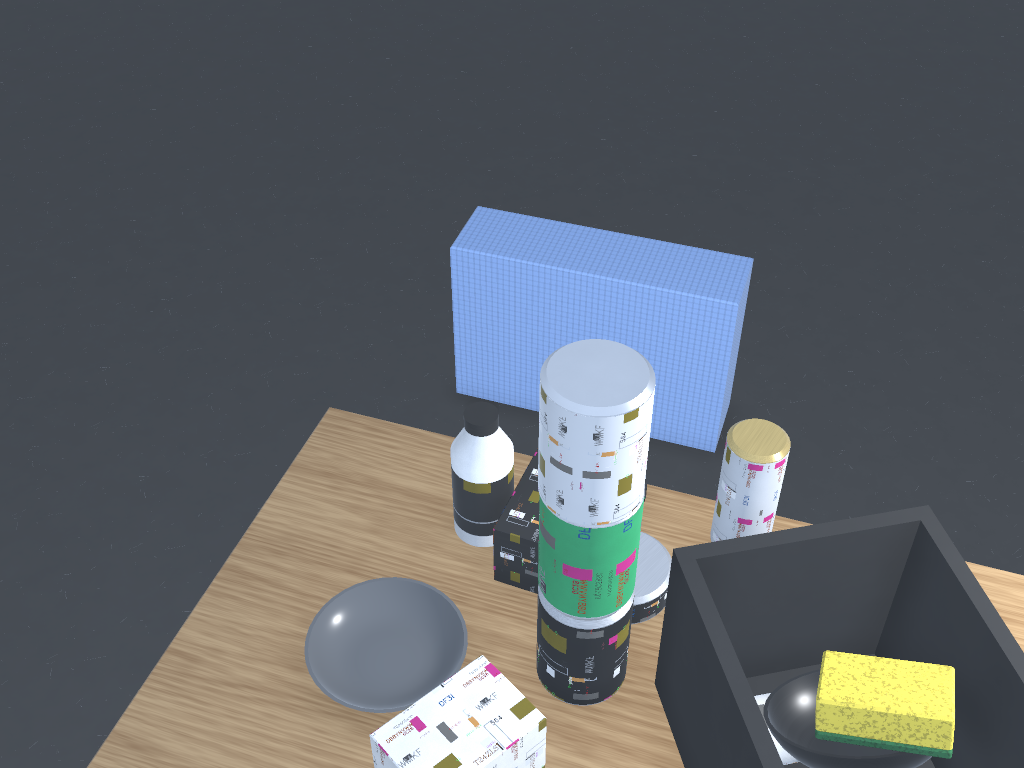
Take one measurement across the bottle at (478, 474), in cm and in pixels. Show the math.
Real size ≈ 5.3 cm
Opposite edges: (452, 474), (513, 474)
Size in the image = 513 - 452 = 61 px
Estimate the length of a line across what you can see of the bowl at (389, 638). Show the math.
Real size ≈ 12.9 cm
Opposite edges: (320, 687), (447, 597)
Size in the image = √((447 - 320)² + (687 - 597)²) = 156 px
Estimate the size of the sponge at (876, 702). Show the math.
Real size ≈ 8.5 cm
Opposite edges: (817, 695), (954, 713)
Size in the image = √((954 - 817)² + (713 - 695)²) = 138 px
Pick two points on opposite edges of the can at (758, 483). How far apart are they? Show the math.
Real size ≈ 5.1 cm
Opposite edges: (720, 477), (780, 487)
Size in the image = √((780 - 720)² + (487 - 477)²) = 61 px
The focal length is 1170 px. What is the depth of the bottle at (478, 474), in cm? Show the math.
Depth = focal length × real size / size in the image = 1170 × 5.3 / 61 = 101.7 cm
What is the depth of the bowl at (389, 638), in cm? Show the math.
Depth = focal length × real size / size in the image = 1170 × 12.9 / 156 = 96.8 cm
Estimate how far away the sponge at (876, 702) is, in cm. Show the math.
Depth = focal length × real size / size in the image = 1170 × 8.5 / 138 = 72.1 cm
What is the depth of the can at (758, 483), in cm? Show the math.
Depth = focal length × real size / size in the image = 1170 × 5.1 / 61 = 97.8 cm
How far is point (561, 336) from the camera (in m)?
2.417
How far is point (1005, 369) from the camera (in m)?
2.688
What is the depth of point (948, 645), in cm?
85.0
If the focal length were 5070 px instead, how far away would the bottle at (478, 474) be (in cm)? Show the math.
Depth = focal length × real size / size in the image = 5070 × 5.3 / 61 = 440.5 cm
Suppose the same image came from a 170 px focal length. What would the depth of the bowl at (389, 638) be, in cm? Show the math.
Depth = focal length × real size / size in the image = 170 × 12.9 / 156 = 14.1 cm
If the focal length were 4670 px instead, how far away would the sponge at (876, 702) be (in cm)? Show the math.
Depth = focal length × real size / size in the image = 4670 × 8.5 / 138 = 287.6 cm
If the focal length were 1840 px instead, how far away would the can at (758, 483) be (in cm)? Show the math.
Depth = focal length × real size / size in the image = 1840 × 5.1 / 61 = 153.8 cm
